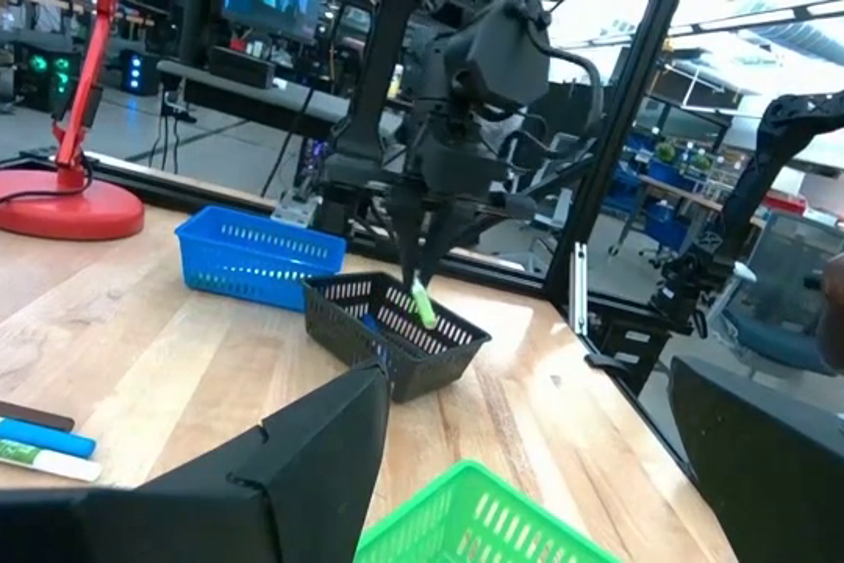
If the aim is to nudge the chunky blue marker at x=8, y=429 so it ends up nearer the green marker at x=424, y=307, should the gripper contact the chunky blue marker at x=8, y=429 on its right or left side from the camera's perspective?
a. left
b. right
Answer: a.
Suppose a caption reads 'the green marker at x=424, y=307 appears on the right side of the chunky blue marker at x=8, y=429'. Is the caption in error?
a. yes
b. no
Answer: b.
